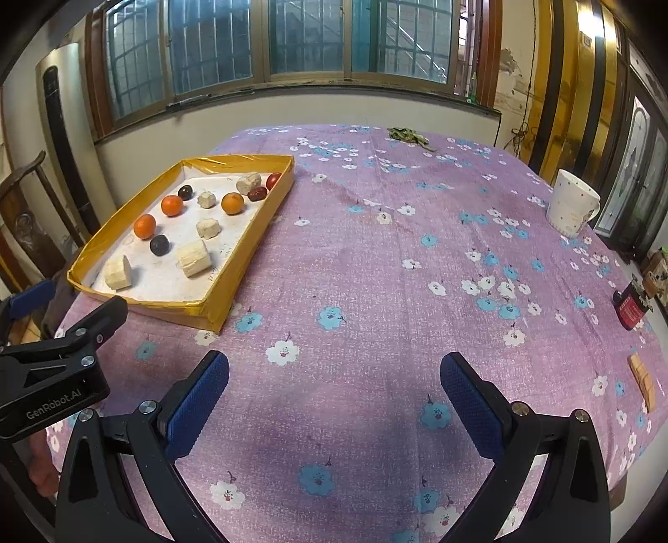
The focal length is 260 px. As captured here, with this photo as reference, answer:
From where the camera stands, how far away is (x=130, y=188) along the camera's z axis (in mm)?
1389

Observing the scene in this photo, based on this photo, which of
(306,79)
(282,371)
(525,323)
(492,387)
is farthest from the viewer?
(306,79)

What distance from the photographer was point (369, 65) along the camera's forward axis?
3.437 feet

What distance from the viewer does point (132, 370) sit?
0.165 m

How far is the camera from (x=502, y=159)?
57.5 cm

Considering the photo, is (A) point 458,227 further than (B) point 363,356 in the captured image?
Yes

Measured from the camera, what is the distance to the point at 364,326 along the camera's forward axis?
0.207m

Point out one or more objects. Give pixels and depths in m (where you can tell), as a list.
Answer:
- white mug (572, 204)
- shallow yellow-rimmed tray (251, 234): 0.243 m
- tan block (643, 378)
- red tomato (274, 181)

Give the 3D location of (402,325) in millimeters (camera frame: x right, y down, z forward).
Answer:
(59, 39, 207)

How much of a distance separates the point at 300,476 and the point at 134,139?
6.415ft

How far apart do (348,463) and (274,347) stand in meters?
0.103

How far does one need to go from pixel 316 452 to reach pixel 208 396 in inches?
3.63

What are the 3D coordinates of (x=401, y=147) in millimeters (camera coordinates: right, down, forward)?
(167, -317, 548)

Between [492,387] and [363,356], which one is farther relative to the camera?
[363,356]

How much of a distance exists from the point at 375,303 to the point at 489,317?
0.373ft

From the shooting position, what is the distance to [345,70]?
105.7 cm

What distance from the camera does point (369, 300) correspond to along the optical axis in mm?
227

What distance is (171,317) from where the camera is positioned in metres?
0.188
